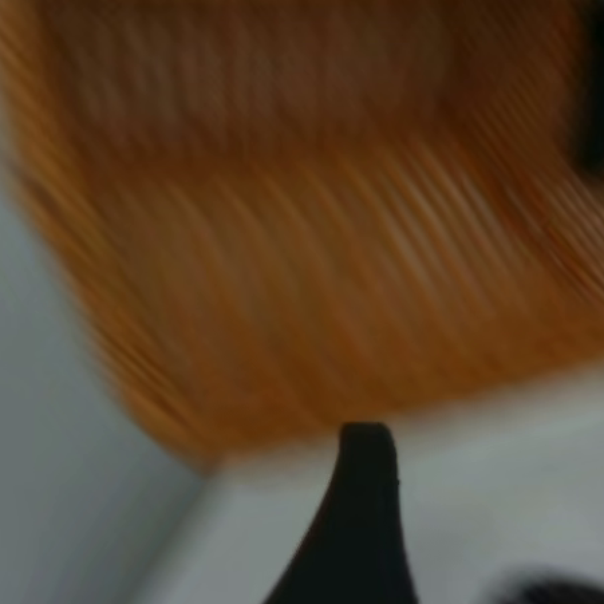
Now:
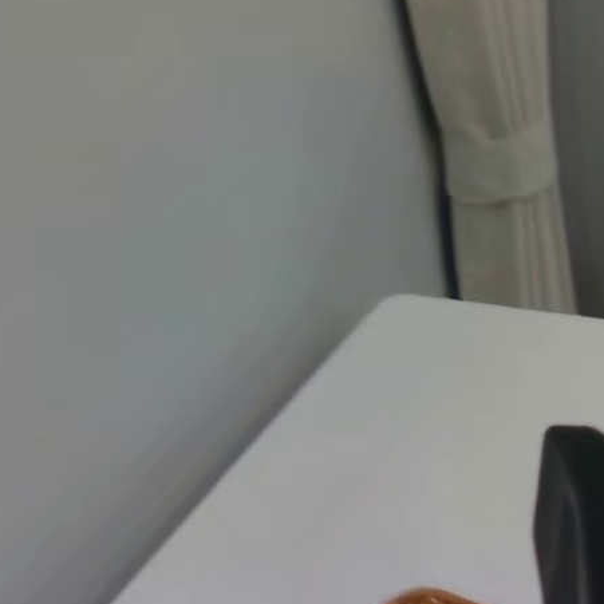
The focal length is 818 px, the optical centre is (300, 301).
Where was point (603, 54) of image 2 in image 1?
out of view
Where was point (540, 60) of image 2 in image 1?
out of view
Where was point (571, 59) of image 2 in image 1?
out of view
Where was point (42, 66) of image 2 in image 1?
out of view
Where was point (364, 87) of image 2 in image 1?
out of view
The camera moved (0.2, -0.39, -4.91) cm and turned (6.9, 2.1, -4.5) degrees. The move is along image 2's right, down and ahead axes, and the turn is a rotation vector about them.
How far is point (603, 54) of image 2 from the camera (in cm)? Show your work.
In image 1: out of view, so can't triangulate
Depth by eye ≈ 130.6 cm
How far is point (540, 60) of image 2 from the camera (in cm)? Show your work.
In image 1: out of view, so can't triangulate
Depth by eye ≈ 113.3 cm
